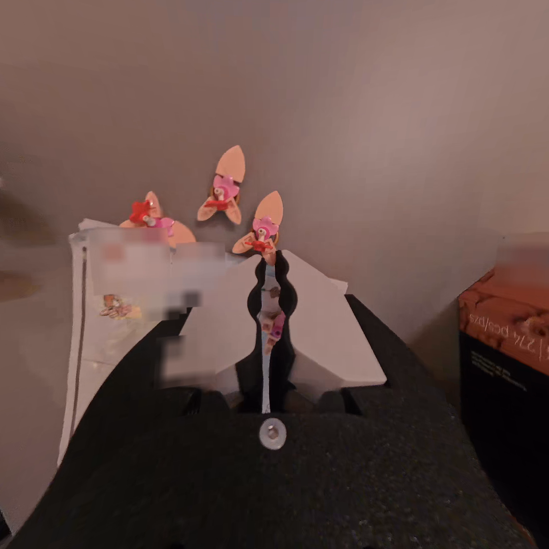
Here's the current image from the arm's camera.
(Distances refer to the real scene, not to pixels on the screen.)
Going straight from point <349, 390> to point <475, 268> covers 6 in.
Comparing point <493, 478> with point <349, 390>, the object at greater depth is point <493, 478>.
In this image, the depth of point <452, 414> is roughly 2 in.
Point <379, 350> lies at roughly 3 in from the camera.
Along the camera's viewing axis, point <475, 268> is 6 in out.
Point <4, 127> lies at roughly 5 in from the camera.
